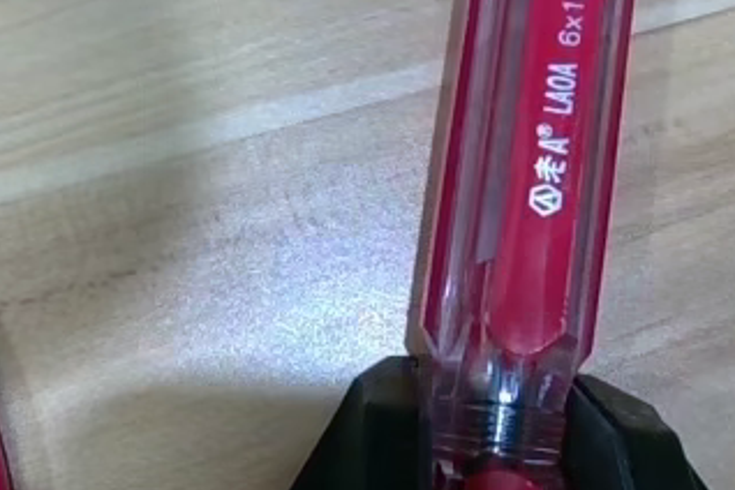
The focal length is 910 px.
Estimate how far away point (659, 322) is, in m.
0.134
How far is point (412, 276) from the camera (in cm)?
12.6
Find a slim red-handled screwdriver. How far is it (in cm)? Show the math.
Location: (525, 142)
Edges: (429, 269), (597, 291)
Span in pixels = √((597 - 429)² + (291 - 269)²) = 169 px
Real span ≈ 2.1 cm
Depth = focal length · real span / span in pixels = 910 · 2.1 / 169 = 11.3 cm
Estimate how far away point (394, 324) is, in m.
0.126
